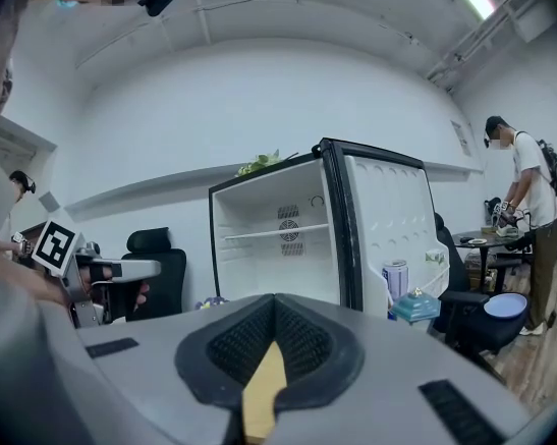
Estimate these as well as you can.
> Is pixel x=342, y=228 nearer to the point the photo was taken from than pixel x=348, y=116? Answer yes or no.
yes
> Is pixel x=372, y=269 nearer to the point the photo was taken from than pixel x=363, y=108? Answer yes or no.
yes
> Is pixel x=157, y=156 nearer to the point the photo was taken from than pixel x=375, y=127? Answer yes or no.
yes
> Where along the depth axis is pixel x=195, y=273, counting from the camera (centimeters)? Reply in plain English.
That's 91.4 cm.
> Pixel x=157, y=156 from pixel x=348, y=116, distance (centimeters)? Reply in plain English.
Best guess: 147.5 cm.
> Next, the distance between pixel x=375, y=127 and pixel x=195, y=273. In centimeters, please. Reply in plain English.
Around 174.3 cm, point to point.
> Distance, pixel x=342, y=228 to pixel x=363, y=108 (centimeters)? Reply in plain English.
About 137.6 cm.
